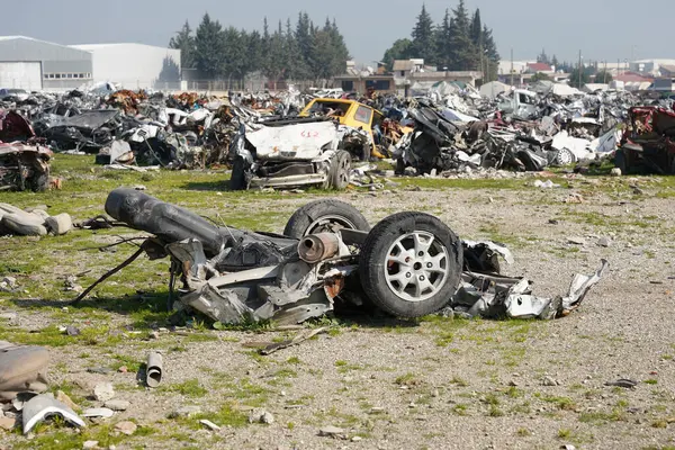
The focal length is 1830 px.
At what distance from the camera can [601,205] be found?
97.2ft

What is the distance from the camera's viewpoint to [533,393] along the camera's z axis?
36.1ft

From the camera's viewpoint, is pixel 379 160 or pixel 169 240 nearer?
pixel 169 240

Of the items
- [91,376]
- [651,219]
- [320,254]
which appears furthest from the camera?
[651,219]

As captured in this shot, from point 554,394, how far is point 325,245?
326 cm

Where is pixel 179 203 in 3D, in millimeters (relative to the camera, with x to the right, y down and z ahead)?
(-2549, -354, 29427)

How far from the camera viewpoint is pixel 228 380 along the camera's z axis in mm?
11461

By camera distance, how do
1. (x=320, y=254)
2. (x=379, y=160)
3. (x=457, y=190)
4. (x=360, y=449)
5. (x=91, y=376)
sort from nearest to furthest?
(x=360, y=449) → (x=91, y=376) → (x=320, y=254) → (x=457, y=190) → (x=379, y=160)

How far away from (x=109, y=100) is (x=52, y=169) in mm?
33230

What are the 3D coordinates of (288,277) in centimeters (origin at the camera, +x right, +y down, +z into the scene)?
(-37, 40, 1390)

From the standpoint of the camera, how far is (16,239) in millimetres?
22249

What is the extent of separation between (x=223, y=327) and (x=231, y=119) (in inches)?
1164

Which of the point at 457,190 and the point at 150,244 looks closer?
the point at 150,244

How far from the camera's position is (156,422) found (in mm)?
9936

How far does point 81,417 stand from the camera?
32.3 ft

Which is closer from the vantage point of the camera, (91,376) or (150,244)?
(91,376)

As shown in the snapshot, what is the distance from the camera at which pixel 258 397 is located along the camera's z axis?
35.5ft

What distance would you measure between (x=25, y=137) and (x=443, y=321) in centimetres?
2343

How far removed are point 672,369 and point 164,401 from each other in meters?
3.44

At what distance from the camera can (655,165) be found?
129ft

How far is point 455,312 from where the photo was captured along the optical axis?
14671mm

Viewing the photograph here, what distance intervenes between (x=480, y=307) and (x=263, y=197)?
16.1 m

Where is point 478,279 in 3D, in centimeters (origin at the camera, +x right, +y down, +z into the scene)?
(117, 45, 1516)
